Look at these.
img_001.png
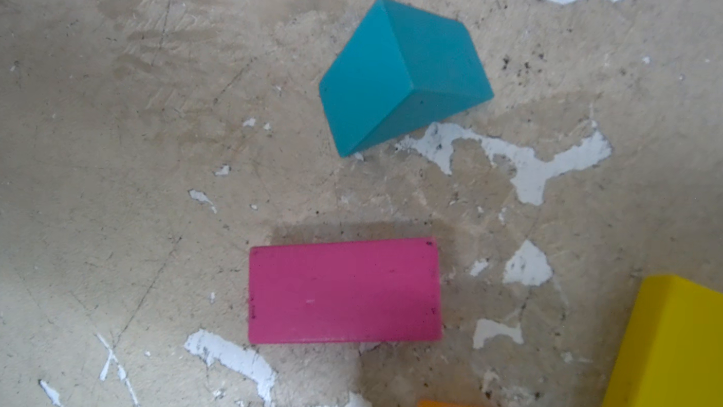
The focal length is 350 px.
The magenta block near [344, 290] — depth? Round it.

Roughly 11 centimeters

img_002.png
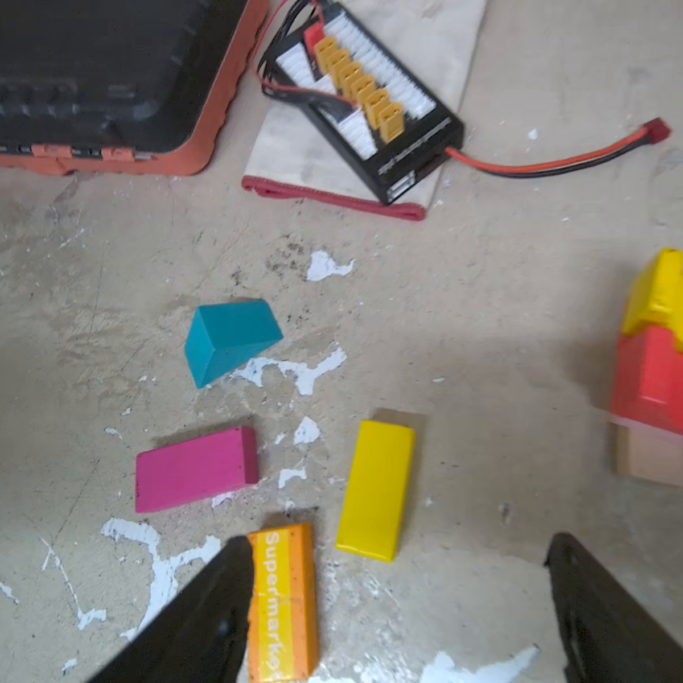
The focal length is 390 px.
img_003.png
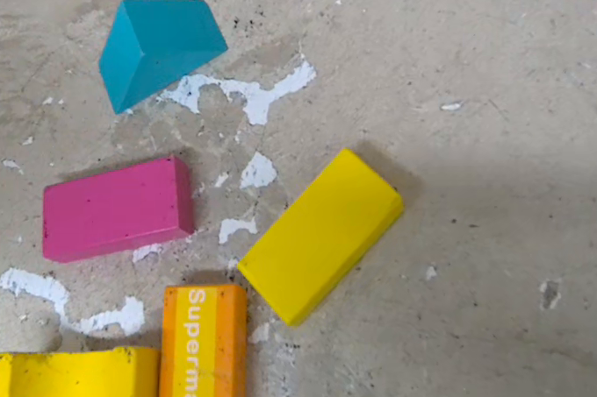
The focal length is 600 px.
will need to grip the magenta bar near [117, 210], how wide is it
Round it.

Roughly 3 centimeters

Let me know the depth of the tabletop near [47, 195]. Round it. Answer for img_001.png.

Roughly 14 centimeters

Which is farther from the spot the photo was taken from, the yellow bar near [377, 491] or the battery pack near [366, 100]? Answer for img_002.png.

The battery pack

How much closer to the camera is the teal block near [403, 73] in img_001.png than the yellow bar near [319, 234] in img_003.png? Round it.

11 centimeters

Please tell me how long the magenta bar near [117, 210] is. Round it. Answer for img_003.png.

Roughly 6 centimeters

